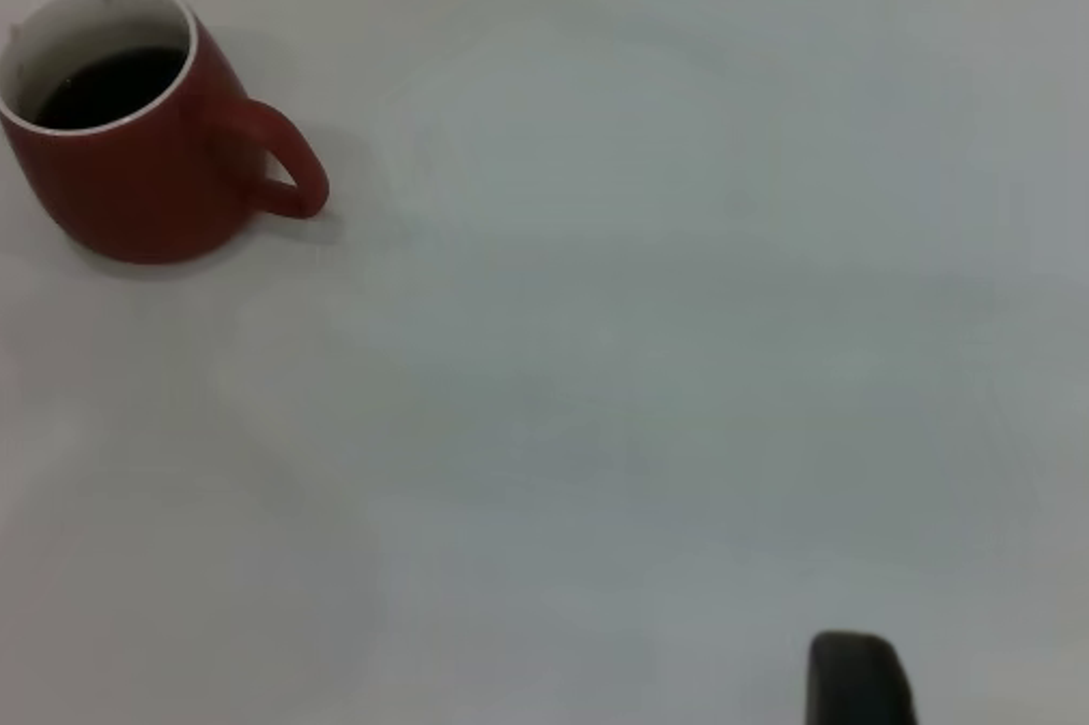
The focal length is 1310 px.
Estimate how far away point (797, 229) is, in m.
0.59
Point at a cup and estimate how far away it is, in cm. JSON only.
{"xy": [140, 183], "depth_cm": 53.0}
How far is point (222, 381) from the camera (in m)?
0.55
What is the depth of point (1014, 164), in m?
0.61
